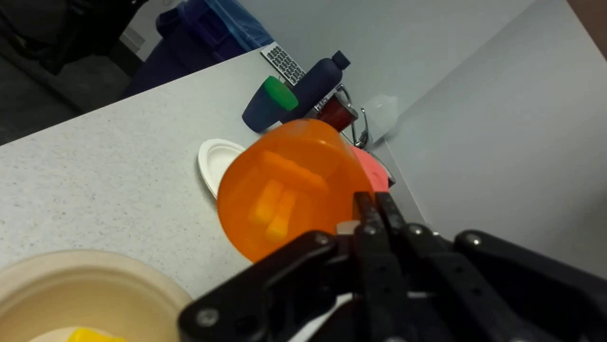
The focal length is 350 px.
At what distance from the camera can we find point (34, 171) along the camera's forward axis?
27.6cm

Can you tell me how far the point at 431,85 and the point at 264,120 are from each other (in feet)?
3.880

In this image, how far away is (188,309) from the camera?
0.292 ft

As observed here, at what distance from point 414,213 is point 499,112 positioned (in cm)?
42.1

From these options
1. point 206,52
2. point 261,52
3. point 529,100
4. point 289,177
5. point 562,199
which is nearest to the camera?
point 289,177

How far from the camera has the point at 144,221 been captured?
0.326 metres

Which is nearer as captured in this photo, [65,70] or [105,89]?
[65,70]

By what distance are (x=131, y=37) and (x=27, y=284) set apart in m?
2.236

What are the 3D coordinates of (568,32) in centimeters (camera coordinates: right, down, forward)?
(83.1, -43.8, 109.8)

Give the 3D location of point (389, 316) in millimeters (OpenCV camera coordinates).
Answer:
(19, 32, 77)

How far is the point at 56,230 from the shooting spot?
257mm

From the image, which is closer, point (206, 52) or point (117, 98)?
point (206, 52)

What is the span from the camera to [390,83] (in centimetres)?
167.0

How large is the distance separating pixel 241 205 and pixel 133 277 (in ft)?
0.379

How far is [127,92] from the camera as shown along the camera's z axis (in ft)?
5.750

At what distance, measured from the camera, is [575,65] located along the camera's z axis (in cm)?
97.2

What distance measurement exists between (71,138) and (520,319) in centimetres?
37.1

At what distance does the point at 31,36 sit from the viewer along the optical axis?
983 mm

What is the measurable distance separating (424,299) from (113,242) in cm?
27.0

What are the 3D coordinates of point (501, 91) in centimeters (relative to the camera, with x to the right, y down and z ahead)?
(66.6, -27.0, 117.9)

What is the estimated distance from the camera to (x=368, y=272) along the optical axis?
9.5 cm

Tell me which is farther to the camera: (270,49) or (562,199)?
(270,49)

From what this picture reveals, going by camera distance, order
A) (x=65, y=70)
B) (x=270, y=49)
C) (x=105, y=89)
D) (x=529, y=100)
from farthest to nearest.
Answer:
(x=105, y=89) → (x=65, y=70) → (x=270, y=49) → (x=529, y=100)
